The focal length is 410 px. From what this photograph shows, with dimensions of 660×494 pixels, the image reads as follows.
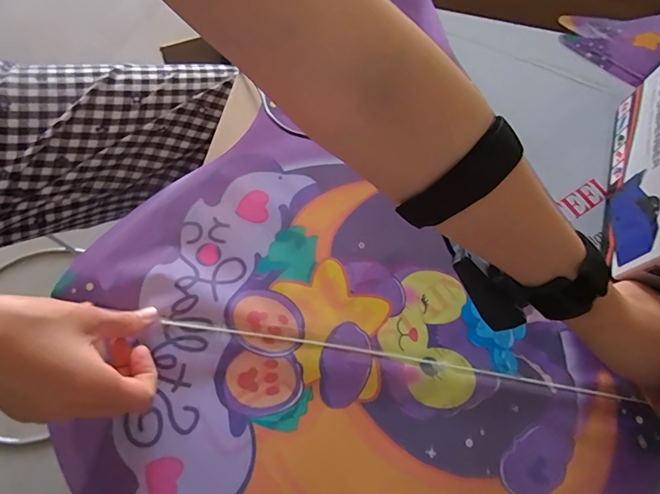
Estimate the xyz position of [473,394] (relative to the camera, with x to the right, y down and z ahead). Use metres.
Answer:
(0.114, 0.117, 0.329)

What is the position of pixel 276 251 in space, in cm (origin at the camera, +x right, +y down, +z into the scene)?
(-4.8, 0.4, 36.4)

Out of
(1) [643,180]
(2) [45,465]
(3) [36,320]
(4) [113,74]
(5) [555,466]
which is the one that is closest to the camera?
(3) [36,320]

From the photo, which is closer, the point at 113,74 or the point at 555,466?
the point at 555,466

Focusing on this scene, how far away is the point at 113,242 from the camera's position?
1.184 ft

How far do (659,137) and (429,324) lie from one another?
24.6 centimetres

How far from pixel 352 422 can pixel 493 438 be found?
109 mm

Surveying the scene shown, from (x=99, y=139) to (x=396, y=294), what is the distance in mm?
320

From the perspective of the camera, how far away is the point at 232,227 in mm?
370

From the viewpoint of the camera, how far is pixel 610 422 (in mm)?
326

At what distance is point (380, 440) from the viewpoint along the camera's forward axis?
312mm

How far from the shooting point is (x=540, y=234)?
9.67 inches

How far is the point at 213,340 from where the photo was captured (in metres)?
0.330

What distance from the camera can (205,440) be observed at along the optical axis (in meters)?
0.306

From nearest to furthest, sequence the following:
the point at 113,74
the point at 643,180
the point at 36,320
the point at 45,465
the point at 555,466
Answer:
the point at 36,320 → the point at 555,466 → the point at 643,180 → the point at 113,74 → the point at 45,465

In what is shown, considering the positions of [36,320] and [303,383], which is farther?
[303,383]

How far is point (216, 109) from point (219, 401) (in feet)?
0.979

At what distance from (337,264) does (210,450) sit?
17.5cm

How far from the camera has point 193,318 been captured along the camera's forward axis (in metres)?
0.334

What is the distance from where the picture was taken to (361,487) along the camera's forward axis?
0.983 feet

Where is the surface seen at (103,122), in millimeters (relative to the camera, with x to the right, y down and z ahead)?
(-220, -122, 399)

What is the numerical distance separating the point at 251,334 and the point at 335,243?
107mm

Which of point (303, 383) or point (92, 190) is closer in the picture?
point (303, 383)
